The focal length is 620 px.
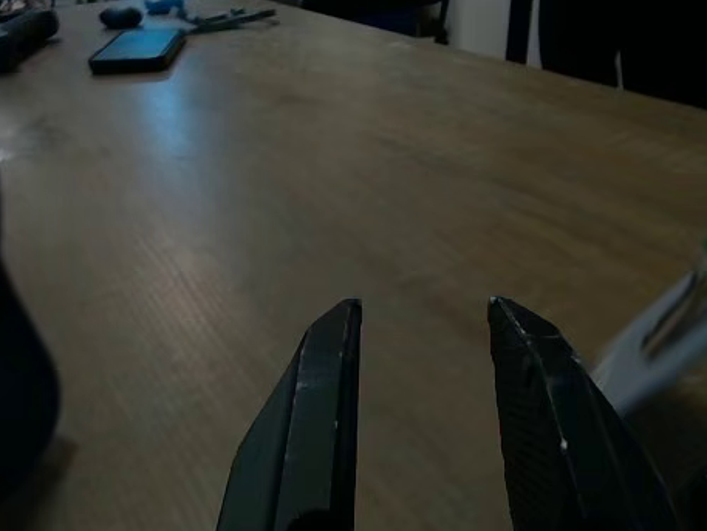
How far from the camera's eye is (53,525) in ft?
0.61

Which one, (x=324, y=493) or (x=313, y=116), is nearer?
(x=324, y=493)

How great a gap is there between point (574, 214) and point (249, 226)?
0.18 metres

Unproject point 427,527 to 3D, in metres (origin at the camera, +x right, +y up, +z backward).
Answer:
(0.022, -0.076, -0.183)

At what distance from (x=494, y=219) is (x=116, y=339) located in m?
0.20

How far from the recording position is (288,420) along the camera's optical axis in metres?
0.08

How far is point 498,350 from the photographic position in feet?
0.34

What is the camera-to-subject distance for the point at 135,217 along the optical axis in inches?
14.14

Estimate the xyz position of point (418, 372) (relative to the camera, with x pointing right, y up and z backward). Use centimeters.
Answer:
(2.5, -4.0, -23.8)

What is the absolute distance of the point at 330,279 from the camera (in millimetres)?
296

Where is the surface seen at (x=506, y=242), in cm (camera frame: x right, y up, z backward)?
(8.0, 1.2, -32.5)

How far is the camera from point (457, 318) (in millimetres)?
268

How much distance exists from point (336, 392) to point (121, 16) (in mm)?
962

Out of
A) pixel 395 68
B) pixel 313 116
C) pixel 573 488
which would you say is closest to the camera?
pixel 573 488

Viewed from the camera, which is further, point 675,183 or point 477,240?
point 675,183

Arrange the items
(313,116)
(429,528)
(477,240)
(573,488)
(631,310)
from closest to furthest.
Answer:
1. (573,488)
2. (429,528)
3. (631,310)
4. (477,240)
5. (313,116)

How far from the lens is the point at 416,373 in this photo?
23.8 centimetres

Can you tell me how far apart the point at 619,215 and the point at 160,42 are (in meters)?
0.59

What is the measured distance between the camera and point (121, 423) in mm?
220

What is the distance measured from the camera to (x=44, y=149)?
459mm

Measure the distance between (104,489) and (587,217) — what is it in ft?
0.90

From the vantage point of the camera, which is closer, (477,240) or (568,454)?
(568,454)

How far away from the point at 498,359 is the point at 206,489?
4.97 inches
